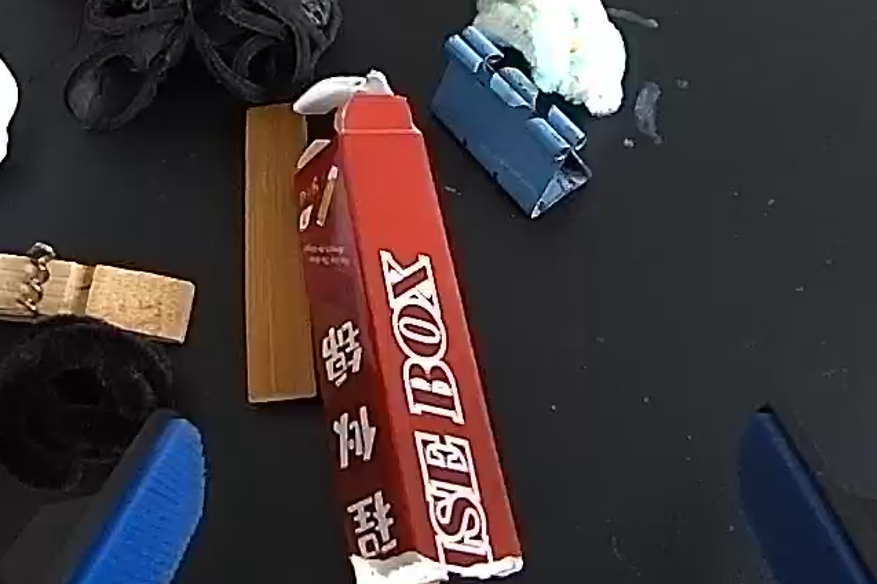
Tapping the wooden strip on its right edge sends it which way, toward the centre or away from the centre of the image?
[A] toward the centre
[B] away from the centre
B

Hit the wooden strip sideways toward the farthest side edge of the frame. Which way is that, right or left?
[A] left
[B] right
B

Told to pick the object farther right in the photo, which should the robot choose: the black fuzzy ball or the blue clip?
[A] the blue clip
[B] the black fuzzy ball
A

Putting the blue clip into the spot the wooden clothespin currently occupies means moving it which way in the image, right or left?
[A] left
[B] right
A

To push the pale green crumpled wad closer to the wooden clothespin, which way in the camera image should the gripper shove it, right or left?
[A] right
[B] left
B

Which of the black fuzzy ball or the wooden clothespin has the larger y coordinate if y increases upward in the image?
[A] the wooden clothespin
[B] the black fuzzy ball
A

